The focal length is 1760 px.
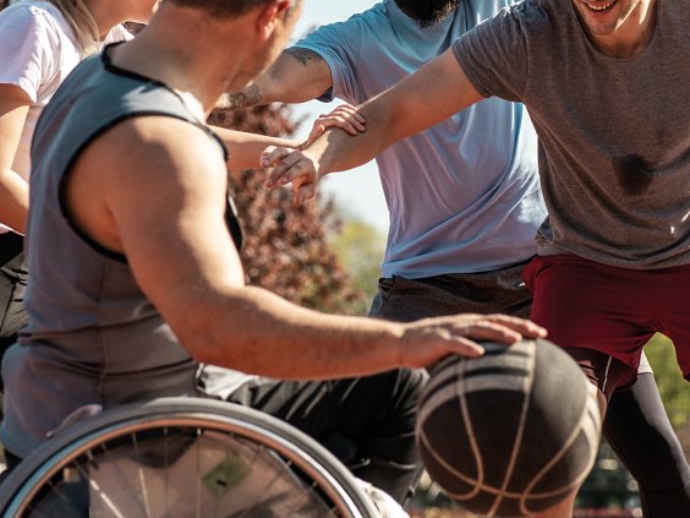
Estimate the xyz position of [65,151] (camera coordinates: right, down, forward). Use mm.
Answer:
(-498, -192, 3157)

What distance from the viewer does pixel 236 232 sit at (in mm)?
3341

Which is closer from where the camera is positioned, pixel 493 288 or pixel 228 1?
pixel 228 1

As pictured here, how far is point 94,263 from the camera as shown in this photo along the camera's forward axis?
3200 mm

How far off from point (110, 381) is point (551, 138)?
6.59 ft

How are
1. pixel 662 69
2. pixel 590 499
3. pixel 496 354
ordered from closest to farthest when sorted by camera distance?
pixel 496 354
pixel 662 69
pixel 590 499

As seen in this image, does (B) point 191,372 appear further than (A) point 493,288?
No

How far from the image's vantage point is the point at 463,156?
538 cm

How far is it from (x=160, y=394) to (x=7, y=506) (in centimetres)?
35

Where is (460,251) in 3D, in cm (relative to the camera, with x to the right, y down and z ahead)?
(35, -2, 530)

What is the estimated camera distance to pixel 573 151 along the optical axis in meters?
4.85

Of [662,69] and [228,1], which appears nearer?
[228,1]

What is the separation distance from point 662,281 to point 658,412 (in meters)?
0.59

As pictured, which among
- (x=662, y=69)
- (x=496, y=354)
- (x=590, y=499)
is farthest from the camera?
(x=590, y=499)

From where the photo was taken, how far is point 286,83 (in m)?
5.30

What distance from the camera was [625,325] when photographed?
16.1ft

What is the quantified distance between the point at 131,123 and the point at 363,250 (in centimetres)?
6022

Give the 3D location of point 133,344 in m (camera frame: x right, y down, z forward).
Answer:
(-0.38, 0.16, 3.24)

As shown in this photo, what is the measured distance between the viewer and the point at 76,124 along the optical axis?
10.4 feet

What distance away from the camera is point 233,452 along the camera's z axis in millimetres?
3152

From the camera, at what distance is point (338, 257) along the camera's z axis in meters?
20.7

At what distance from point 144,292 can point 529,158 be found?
8.71ft

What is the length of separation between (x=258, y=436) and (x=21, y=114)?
151cm
